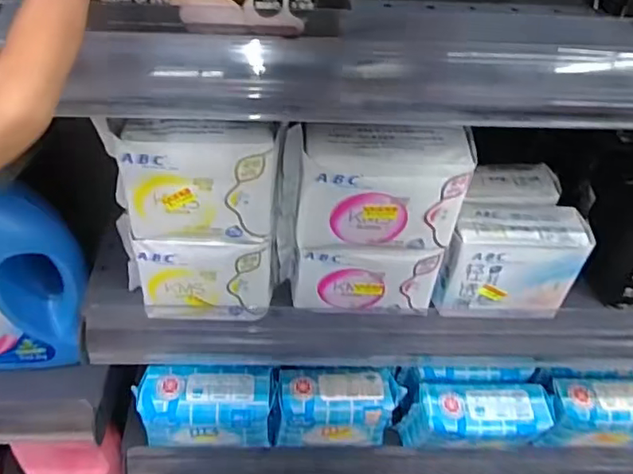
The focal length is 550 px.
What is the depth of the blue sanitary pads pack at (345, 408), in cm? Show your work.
Endpoints: (277, 395), (402, 395)
Actual span ≈ 12.6 cm
Span in pixels = 402 − 277 = 125 px
Distance = focal length × actual span / span in pixels = 550 × 12.6 / 125 = 55.4 cm
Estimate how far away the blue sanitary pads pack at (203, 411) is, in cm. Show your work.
Endpoints: (135, 405), (273, 405)
Actual span ≈ 13.8 cm
Span in pixels = 273 − 135 = 138 px
Distance = focal length × actual span / span in pixels = 550 × 13.8 / 138 = 55.0 cm
